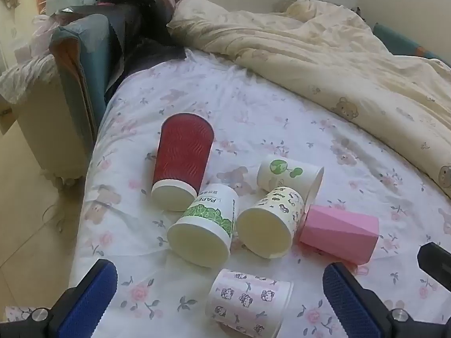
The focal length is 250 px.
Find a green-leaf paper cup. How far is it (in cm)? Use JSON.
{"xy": [206, 224], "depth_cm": 24.3}
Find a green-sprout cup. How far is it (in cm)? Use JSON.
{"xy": [289, 174], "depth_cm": 31.5}
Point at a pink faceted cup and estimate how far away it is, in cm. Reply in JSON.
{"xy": [339, 234], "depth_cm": 26.8}
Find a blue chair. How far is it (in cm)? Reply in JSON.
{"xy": [87, 58], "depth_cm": 36.9}
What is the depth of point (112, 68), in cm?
50.0
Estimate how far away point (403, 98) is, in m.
0.530
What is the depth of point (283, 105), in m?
0.549
